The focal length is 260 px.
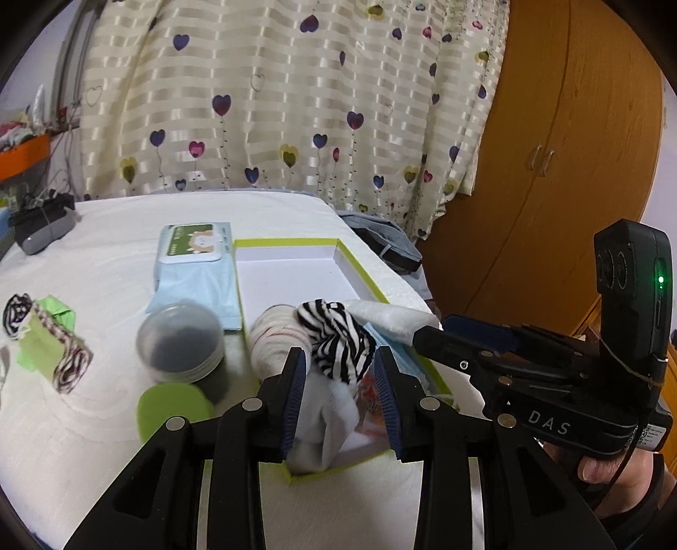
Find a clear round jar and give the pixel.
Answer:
(182,338)

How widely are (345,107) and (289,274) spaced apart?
673 mm

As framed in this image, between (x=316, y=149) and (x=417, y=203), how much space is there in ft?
1.615

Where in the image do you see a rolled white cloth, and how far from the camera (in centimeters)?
(271, 338), 17.3 centimeters

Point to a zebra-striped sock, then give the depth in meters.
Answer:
(338, 338), 0.175 meters

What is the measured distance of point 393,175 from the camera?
2.935ft

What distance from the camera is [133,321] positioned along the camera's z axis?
213 mm

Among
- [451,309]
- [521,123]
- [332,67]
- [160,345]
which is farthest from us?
[451,309]

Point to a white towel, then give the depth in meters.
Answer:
[393, 317], 0.233 meters

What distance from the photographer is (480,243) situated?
89.5 cm

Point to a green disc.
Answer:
(173,410)

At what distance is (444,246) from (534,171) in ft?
1.672

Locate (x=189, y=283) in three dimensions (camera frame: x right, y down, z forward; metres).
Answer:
(-0.131, -0.003, 0.202)

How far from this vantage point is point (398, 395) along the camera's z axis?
0.278ft

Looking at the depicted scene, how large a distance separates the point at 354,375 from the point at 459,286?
38.42 inches

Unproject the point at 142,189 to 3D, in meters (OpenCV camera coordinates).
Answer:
(-0.524, -0.261, 0.518)

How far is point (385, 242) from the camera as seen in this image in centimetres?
71.4

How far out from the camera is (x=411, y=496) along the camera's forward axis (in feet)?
0.498

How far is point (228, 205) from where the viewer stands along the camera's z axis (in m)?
0.464

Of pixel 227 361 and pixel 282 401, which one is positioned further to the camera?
pixel 227 361

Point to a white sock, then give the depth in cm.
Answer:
(330, 423), 14.8 cm

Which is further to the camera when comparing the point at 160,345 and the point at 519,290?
the point at 519,290

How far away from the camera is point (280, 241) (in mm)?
345
